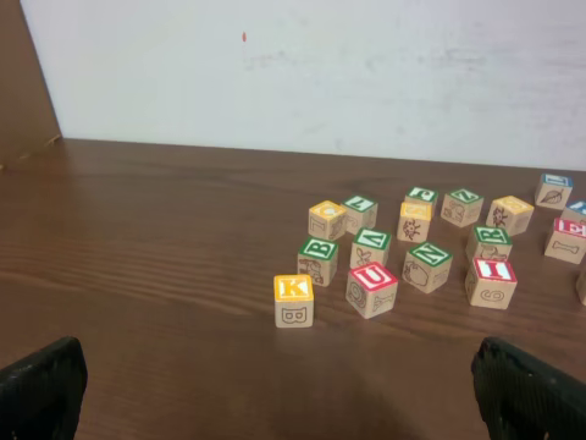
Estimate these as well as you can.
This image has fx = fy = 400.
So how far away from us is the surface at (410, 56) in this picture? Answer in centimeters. About 53.4 cm.
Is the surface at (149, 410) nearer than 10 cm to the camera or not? No.
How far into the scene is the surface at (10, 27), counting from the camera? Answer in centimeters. About 57.1 cm.
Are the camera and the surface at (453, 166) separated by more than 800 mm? No.
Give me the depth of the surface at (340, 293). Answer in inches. About 13.9 in.
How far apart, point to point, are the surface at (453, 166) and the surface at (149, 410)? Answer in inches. About 19.9 in.
